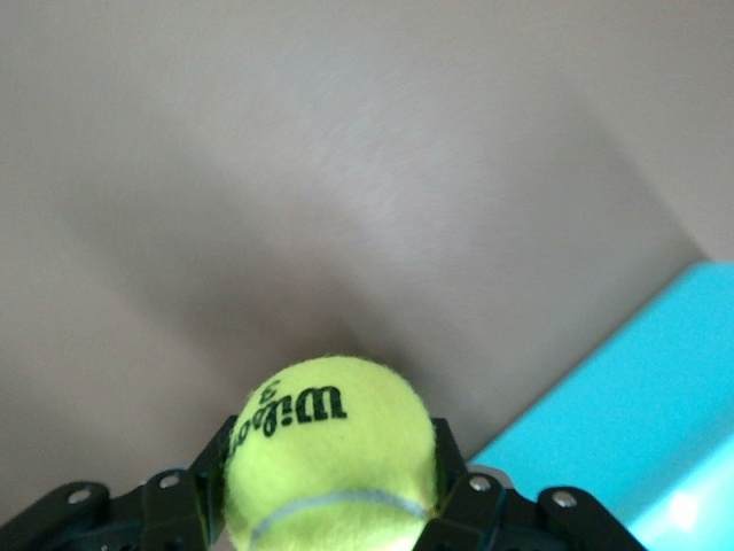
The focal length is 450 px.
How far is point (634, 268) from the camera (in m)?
0.233
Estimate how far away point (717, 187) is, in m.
0.232
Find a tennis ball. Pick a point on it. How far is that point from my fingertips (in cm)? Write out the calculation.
Where the fingertips would meet: pixel (340, 439), depth ≈ 16.4 cm
Tennis ball: pixel (329, 470), depth ≈ 11.8 cm
Forward = object depth − fingertip depth = 11.8 − 16.4 = -4.6 cm
Right of the fingertips ≈ 0.0 cm
Down from the fingertips ≈ -0.8 cm
Distance = √(forward² + right² + down²) = √((-4.6)² + 0.0² + (-0.8)²) = 4.7 cm
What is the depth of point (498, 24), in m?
0.211
